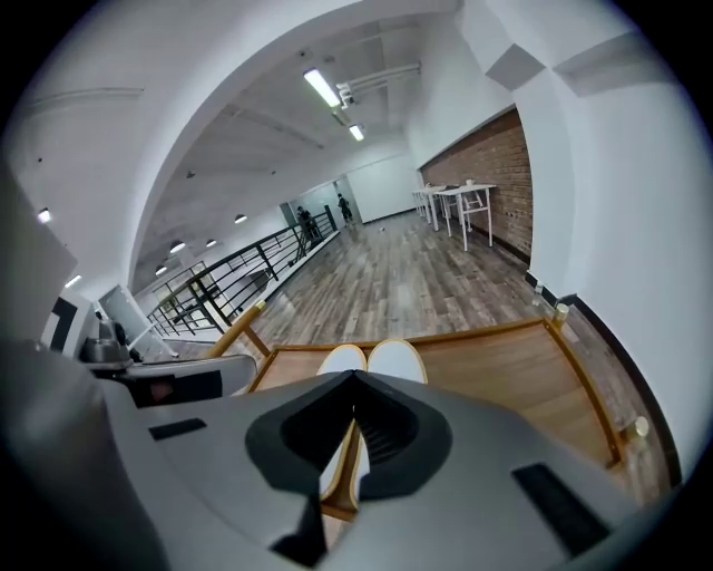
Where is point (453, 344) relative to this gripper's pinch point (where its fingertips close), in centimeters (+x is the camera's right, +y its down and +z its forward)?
(19.1, 4.6, 17.1)

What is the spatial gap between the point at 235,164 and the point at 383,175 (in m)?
4.349

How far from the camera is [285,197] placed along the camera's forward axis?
513.6cm

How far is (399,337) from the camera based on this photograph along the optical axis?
1191 mm

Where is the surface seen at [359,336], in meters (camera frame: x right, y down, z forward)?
(0.043, 0.373, 1.348)

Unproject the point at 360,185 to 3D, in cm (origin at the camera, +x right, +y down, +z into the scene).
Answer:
(20.1, -331.9, 485.2)

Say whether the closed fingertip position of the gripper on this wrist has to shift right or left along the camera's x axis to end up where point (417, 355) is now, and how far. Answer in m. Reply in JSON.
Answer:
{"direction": "right", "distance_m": 0.115}

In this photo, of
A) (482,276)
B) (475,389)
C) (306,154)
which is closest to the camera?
(475,389)

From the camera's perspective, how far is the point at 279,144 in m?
3.534

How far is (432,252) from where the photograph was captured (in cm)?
219.3

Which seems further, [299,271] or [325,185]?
[325,185]

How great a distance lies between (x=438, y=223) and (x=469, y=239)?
1.327 meters

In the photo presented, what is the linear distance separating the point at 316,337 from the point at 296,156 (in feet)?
18.756

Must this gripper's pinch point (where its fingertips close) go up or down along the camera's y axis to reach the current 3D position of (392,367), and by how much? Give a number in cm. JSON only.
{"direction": "down", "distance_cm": 7.9}

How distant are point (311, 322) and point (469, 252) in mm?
2065

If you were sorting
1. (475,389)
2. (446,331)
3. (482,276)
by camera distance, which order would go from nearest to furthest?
(475,389) < (446,331) < (482,276)

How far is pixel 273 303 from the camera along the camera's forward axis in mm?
2640

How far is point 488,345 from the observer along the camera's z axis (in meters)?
0.245

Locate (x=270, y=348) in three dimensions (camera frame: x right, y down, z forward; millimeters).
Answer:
(-875, 606, 1611)

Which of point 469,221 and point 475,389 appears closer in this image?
point 475,389

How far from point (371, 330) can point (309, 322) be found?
76.4 centimetres

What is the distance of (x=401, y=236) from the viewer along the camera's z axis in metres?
3.281

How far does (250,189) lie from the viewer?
15.583 feet

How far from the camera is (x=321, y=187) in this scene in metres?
4.982

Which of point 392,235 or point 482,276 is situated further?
point 392,235

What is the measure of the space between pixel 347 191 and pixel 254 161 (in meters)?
2.972

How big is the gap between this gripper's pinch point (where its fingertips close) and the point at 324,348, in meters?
0.287
